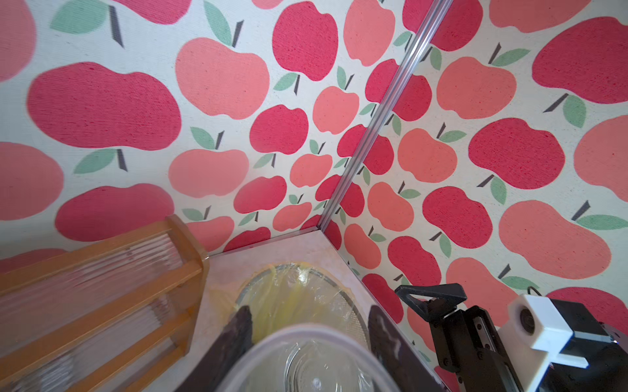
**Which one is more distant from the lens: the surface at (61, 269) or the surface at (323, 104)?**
surface at (323, 104)

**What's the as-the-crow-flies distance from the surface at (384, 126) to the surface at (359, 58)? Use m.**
0.259

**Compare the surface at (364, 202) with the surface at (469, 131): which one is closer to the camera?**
surface at (469, 131)

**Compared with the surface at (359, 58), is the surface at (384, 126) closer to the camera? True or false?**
false

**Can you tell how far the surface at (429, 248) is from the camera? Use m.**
0.709

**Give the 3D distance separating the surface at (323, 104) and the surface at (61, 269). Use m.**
0.593

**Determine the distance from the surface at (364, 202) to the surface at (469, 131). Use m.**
0.403

